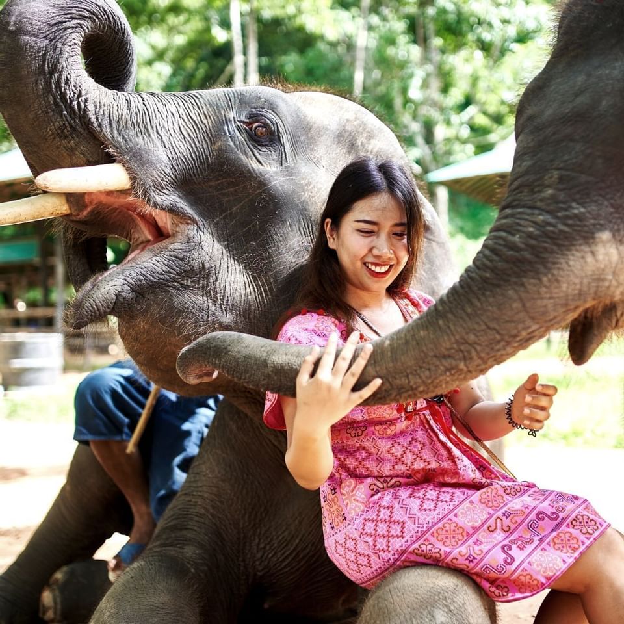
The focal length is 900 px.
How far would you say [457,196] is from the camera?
82.1 feet

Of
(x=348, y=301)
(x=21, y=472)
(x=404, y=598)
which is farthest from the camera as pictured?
(x=21, y=472)

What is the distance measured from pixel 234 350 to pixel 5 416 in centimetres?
870

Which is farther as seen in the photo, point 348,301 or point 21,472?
point 21,472

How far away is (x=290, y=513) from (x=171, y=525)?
372 mm

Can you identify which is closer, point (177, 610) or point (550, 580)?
point (550, 580)

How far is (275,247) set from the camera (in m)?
2.47

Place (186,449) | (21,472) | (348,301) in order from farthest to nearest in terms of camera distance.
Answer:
(21,472), (186,449), (348,301)

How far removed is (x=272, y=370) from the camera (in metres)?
1.63

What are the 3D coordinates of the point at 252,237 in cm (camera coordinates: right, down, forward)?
(-16, -20, 246)

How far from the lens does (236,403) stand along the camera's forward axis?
8.64ft

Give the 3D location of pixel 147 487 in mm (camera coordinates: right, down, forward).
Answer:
(-636, 682, 3502)

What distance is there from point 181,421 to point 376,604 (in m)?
1.69

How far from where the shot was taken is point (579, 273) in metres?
1.52

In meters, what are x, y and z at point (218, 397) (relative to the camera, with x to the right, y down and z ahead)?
(-0.38, 0.35, 3.66)

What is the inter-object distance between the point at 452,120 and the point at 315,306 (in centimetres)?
1843

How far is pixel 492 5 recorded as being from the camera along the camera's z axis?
19484 millimetres

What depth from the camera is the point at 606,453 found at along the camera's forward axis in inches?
273

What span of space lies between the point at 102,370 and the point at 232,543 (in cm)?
104

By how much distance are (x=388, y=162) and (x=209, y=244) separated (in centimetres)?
51

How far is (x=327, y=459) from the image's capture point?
5.98ft

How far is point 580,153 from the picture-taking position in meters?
1.57

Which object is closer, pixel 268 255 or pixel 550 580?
pixel 550 580
